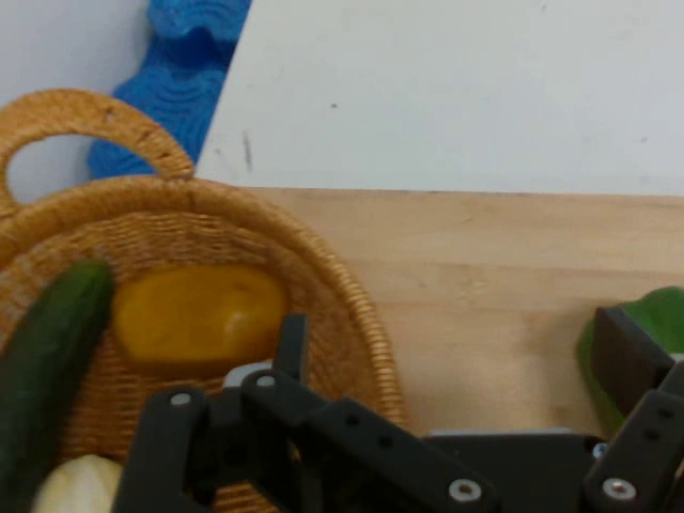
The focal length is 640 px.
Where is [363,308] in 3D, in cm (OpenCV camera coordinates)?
(0.9, 2.2, 27.1)

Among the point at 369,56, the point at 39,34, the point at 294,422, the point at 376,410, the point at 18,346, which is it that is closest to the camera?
the point at 294,422

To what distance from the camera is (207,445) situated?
129mm

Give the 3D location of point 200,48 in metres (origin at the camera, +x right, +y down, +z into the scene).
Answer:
(-0.123, -0.179, 0.563)

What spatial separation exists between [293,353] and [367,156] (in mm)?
277

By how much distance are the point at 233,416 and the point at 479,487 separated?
0.187 ft

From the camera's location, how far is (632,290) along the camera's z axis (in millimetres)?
335

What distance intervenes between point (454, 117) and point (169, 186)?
0.637 ft

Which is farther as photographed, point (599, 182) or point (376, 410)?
point (599, 182)

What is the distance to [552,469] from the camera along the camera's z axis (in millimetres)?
108

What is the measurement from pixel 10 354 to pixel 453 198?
0.242m

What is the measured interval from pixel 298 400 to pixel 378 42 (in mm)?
370

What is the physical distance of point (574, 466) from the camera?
4.28 inches

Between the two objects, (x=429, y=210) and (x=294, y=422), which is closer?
(x=294, y=422)

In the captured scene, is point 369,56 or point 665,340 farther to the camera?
point 369,56

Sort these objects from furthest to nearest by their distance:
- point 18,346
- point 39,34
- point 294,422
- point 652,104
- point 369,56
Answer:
point 39,34 > point 369,56 > point 652,104 > point 18,346 > point 294,422

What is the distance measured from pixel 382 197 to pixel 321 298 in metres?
0.086

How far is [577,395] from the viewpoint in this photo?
0.317 metres

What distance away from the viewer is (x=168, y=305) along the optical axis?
316mm

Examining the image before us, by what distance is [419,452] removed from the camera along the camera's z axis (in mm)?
103

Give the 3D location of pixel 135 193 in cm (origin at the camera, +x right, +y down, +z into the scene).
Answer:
(-10.3, -3.1, 32.3)

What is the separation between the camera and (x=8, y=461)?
273mm

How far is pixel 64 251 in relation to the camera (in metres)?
0.345
